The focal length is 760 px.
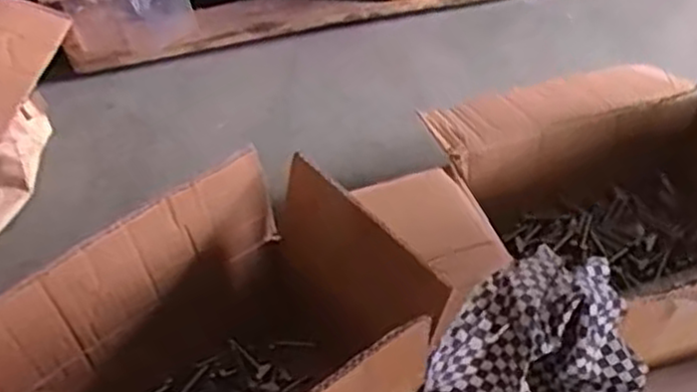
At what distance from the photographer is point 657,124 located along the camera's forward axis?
88.8 centimetres

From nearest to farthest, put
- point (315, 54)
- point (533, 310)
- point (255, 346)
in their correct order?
1. point (533, 310)
2. point (255, 346)
3. point (315, 54)

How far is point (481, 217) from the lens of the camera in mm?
755

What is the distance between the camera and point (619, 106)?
879 millimetres

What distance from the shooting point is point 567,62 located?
117.3 cm

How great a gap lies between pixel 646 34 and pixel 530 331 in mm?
809

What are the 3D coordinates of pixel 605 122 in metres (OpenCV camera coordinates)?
(0.301, -0.084, 0.874)

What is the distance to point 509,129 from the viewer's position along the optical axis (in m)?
0.85

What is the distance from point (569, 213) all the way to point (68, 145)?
0.70 m

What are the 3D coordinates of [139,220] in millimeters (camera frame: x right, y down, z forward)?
(-171, 22, 646)

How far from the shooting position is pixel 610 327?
0.66 metres

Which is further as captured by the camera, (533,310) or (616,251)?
(616,251)

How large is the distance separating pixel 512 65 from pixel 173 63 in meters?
0.54

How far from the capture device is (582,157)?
0.90 meters

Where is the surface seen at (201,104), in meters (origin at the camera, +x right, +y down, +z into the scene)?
(-0.212, -0.130, 1.149)

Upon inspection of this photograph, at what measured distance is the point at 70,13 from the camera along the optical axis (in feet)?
3.77

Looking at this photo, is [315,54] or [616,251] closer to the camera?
[616,251]

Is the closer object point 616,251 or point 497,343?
point 497,343

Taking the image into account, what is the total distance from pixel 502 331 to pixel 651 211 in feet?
1.28

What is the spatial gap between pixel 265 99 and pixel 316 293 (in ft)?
1.38

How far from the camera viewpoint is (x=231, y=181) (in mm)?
685

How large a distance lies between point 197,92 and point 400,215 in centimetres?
50.5

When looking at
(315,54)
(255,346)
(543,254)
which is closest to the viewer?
(543,254)
